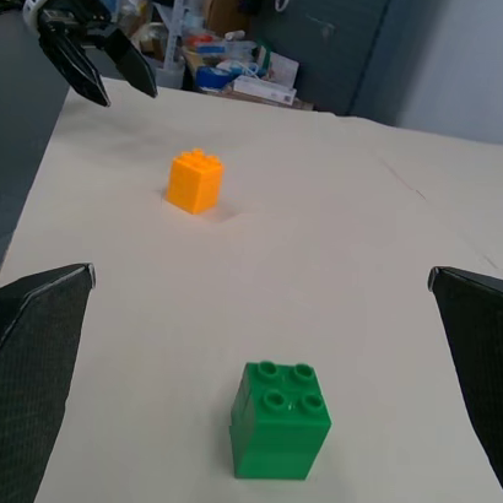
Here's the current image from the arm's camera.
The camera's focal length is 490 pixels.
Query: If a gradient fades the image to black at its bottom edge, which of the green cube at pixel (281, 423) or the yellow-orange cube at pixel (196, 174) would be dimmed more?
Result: The green cube
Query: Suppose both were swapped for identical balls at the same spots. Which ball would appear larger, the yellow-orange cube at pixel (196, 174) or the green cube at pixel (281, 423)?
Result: The green cube
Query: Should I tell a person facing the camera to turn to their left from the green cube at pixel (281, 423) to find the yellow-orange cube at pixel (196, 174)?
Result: No
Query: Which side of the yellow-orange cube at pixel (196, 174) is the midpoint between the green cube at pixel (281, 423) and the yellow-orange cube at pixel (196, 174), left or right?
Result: Right
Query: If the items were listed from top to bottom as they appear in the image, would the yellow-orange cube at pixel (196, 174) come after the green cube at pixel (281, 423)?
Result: No
